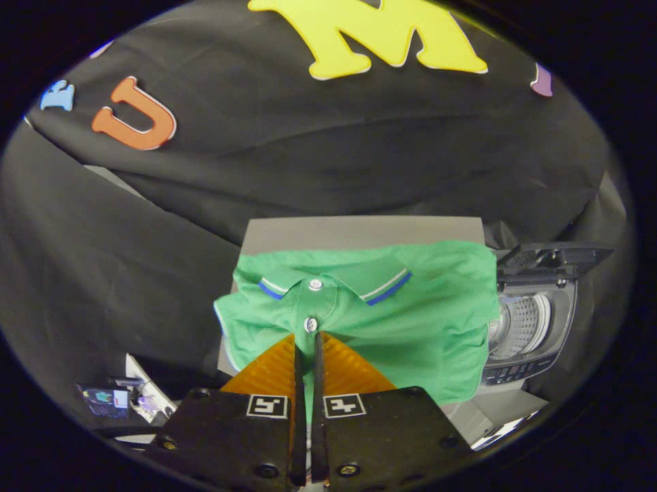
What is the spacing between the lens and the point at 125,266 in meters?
0.549

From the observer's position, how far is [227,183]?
710 mm

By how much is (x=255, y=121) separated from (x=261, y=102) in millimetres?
70

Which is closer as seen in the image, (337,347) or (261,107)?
(337,347)

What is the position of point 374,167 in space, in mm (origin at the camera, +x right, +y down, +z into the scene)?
(145, -276, 626)

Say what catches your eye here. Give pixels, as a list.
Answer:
- green polo shirt [415,308]

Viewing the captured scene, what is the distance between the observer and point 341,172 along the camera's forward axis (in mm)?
663

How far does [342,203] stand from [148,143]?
0.768 m

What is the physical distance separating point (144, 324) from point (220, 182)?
697 millimetres

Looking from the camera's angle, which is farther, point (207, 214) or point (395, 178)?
point (207, 214)

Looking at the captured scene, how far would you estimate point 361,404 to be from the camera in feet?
0.210

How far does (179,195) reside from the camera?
745 millimetres

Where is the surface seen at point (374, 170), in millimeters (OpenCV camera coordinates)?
(147, -270, 643)

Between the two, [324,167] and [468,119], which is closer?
[468,119]

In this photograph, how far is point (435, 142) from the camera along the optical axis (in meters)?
0.481

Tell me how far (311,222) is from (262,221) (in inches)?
3.58

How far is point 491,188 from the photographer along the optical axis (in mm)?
651

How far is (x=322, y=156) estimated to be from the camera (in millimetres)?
590
